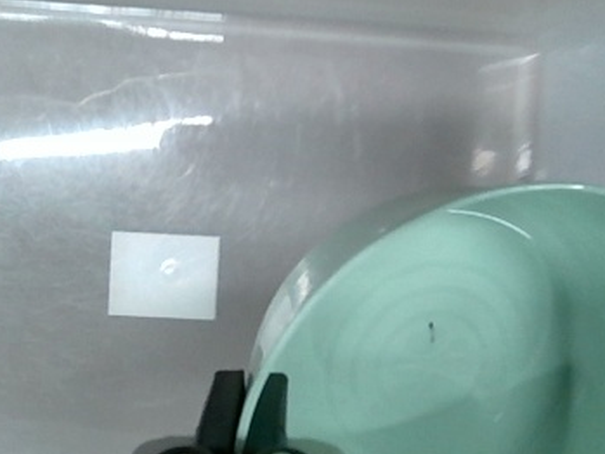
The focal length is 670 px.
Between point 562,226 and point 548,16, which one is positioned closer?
point 562,226

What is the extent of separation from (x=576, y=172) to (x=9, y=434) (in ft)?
0.85

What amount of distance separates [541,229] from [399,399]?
0.06 metres

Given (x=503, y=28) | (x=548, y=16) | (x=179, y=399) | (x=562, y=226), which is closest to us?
(x=562, y=226)

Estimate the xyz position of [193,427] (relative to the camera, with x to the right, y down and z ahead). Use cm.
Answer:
(-4.7, 8.6, 29.4)

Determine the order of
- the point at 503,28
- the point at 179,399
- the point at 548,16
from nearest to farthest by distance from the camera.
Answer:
the point at 548,16
the point at 503,28
the point at 179,399

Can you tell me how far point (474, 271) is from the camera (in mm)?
192

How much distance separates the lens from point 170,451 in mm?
123

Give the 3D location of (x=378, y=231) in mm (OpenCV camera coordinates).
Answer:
(16, 1, 146)

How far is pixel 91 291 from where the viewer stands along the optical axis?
283 mm

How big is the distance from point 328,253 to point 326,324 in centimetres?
4.3

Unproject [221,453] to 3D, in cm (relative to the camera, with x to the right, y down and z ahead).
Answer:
(-1.5, 4.3, 12.9)

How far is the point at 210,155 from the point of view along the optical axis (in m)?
0.28

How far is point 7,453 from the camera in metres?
0.29

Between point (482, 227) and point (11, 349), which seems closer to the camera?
point (482, 227)

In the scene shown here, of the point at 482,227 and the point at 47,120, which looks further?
the point at 47,120

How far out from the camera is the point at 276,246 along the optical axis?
0.940 ft

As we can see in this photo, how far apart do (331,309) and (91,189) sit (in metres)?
0.13

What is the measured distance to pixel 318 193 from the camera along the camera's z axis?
285 millimetres

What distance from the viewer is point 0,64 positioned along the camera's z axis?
0.880 ft

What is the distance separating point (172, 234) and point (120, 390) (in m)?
0.07

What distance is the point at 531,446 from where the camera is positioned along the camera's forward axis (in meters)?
0.20

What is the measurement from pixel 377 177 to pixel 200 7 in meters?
0.10
